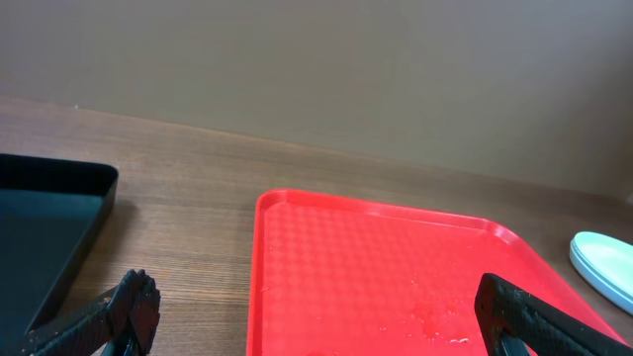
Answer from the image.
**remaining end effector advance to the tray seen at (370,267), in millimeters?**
206

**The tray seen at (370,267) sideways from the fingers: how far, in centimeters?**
5.9 right

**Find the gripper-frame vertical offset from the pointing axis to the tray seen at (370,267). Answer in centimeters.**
17.3 down

